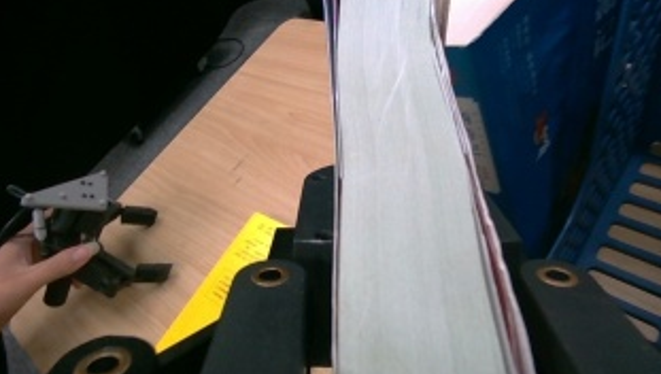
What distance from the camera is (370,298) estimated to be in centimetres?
7.2

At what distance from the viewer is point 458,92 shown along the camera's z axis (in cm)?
24.1

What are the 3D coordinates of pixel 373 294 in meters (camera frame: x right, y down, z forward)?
(0.007, 0.017, 0.072)

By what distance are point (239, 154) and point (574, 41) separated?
1.421 feet

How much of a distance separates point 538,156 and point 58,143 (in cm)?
154.6

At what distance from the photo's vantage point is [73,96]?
145.5 cm

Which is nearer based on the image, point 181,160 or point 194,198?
point 194,198

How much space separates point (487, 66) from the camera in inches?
8.96

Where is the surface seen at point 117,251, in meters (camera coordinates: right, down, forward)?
(-0.268, 0.082, 0.592)

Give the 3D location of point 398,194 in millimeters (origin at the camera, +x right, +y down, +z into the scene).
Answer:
(12, 1, 81)

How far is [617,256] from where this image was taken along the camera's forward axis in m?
0.366

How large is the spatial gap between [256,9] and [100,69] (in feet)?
2.418

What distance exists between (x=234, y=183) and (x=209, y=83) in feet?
4.588

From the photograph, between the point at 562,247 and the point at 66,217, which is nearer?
the point at 562,247

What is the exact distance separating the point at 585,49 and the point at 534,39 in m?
0.073

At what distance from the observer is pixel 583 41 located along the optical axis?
0.289 metres

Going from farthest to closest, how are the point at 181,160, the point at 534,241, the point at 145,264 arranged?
the point at 181,160 > the point at 145,264 > the point at 534,241

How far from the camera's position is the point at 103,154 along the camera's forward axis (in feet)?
5.342

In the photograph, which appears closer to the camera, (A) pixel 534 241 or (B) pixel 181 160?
(A) pixel 534 241

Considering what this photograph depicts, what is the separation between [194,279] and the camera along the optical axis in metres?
0.520

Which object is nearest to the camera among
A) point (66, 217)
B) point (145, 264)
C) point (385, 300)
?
point (385, 300)

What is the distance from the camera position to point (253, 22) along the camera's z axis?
78.54 inches

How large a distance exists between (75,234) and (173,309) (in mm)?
127
